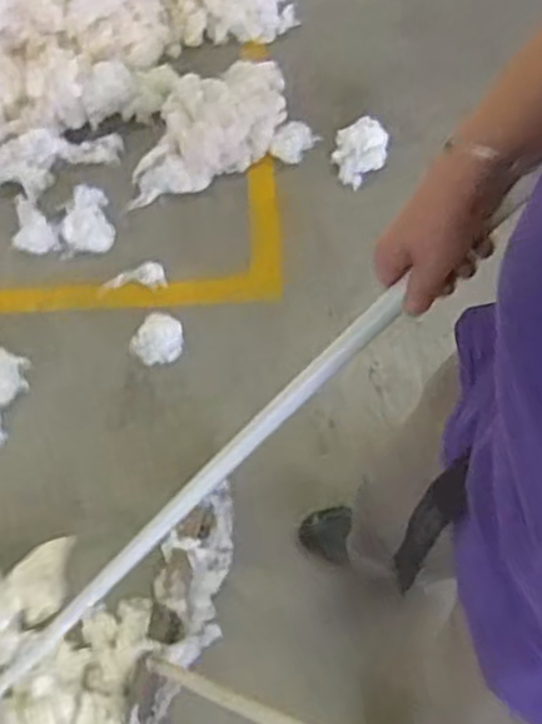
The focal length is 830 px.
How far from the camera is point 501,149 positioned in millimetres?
514

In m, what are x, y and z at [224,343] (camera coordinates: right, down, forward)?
(-0.082, -0.033, 1.467)

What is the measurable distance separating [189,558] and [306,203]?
693 millimetres

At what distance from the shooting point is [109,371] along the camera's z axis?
56.49 inches

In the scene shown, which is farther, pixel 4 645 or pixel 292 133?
pixel 292 133

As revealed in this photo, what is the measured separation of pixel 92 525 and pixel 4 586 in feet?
0.583

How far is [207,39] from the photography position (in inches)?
66.36

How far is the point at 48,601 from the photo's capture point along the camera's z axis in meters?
1.265

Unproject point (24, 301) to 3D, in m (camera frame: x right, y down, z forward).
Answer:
(-0.440, -0.109, 1.491)

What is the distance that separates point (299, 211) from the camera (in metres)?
1.545

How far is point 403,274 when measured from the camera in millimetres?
606

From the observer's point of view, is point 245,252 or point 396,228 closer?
point 396,228

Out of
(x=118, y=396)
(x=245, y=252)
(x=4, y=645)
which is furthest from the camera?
(x=245, y=252)

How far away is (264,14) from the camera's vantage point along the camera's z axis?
1.717 meters

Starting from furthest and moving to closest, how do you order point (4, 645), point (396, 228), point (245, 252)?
point (245, 252), point (4, 645), point (396, 228)

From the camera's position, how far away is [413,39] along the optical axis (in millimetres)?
1684

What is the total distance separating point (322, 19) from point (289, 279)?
63.5cm

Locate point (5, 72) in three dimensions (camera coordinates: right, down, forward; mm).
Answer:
(-486, -532, 1540)

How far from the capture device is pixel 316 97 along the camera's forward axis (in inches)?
69.44

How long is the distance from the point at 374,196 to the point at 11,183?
2.237 ft

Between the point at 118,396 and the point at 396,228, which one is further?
the point at 118,396

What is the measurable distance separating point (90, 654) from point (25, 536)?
23.5 cm

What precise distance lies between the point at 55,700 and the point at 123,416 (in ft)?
1.521
